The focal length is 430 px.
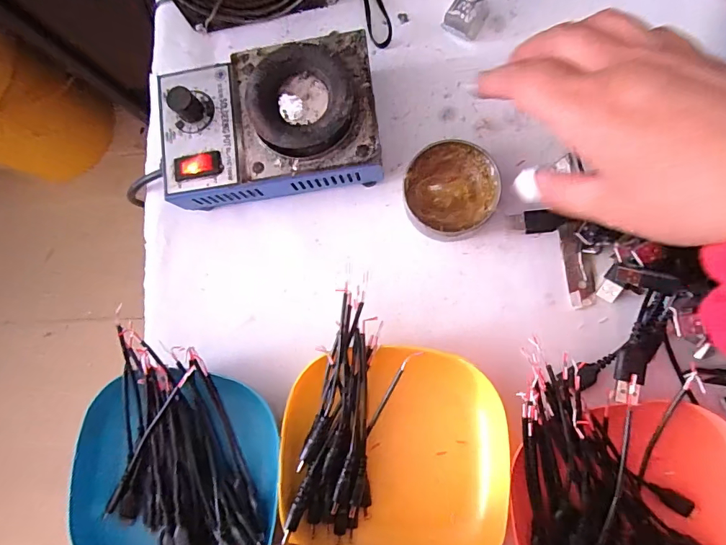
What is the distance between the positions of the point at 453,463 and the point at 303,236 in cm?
19.0

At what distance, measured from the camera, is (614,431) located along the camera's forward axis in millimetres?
256

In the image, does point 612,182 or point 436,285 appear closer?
point 612,182

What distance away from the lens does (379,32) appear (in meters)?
0.33

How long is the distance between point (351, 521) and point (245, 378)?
121 mm

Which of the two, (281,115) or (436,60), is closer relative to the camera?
(281,115)

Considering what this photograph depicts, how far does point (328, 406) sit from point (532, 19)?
31.4cm

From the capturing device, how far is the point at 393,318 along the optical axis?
0.992 ft

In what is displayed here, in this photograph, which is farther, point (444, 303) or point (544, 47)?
point (444, 303)

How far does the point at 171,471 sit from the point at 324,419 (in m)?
0.11

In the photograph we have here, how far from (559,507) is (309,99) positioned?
0.29 m

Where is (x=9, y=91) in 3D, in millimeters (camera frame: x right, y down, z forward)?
(-580, -296, 707)

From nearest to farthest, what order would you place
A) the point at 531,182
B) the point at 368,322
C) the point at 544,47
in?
1. the point at 544,47
2. the point at 531,182
3. the point at 368,322

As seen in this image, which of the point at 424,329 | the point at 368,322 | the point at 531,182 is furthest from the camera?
the point at 424,329

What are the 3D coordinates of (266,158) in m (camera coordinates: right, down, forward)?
(-0.064, -0.076, 0.288)

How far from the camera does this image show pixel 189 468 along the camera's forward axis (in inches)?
11.49

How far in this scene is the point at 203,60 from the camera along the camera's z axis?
1.156ft

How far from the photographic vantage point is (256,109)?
271 mm

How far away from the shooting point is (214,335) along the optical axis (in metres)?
0.33

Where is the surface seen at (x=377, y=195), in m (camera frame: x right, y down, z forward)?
(0.010, -0.057, 0.319)

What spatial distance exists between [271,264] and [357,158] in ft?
0.34

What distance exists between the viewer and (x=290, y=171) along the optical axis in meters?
0.28

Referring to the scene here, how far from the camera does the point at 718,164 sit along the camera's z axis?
15.4 centimetres
